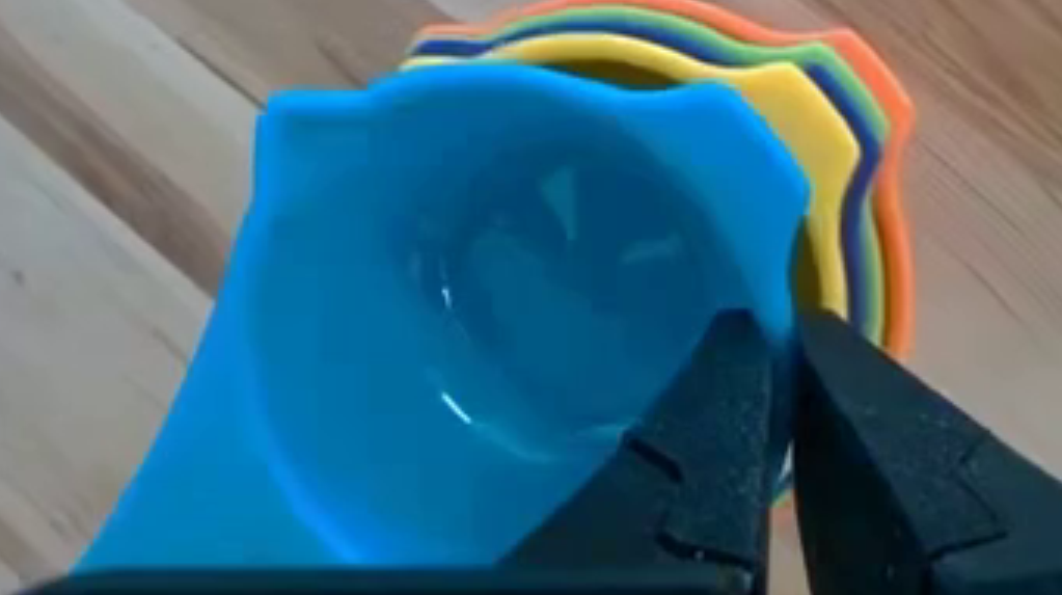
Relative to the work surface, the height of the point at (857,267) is 2.4 in.
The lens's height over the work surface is 7.7 in.
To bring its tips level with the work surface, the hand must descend 3.5 in.
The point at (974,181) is 0.0 in above the work surface.
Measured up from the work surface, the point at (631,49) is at 2.6 in.
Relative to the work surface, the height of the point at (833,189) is 2.5 in.
